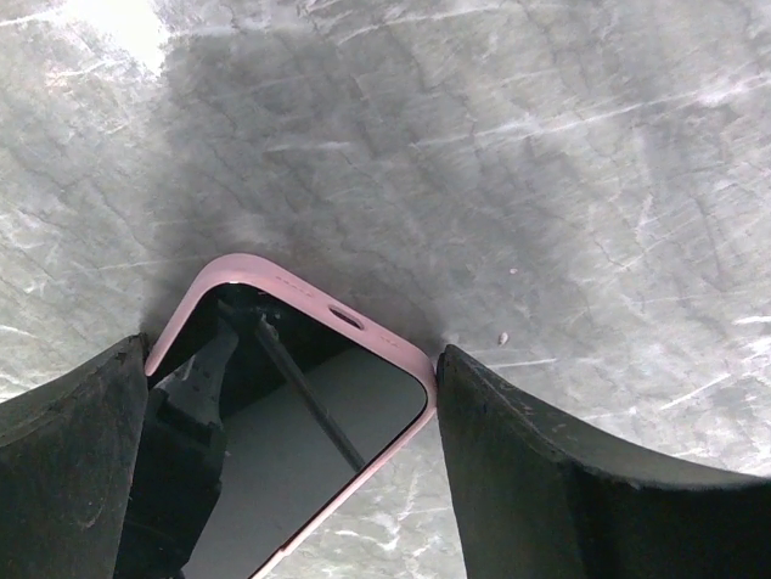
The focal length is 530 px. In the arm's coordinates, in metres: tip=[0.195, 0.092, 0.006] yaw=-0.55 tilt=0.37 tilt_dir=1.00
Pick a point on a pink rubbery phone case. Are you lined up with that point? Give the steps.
Pink rubbery phone case: at (247, 269)
Where the gripper would land: (298, 351)
Gap right in the picture ≈ -0.012 m
Gap up in the picture ≈ 0.029 m
Picture right, in the arm's axes = (cos(yaw), sin(yaw)) = (cos(-0.55), sin(-0.55)) = (0.853, -0.523)
Picture up, in the arm's axes = (-sin(yaw), cos(yaw)) = (0.523, 0.853)
Move = gap right × picture right + gap up × picture up = -0.012 × (0.853, -0.523) + 0.029 × (0.523, 0.853) = (0.005, 0.031) m
Target = tip + move = (0.195, 0.092) + (0.005, 0.031) = (0.200, 0.123) m
Distance to move = √(0.005² + 0.031²) = 0.031 m
Lined up (within 0.02 m)? 0.031 ≥ 0.02, so no
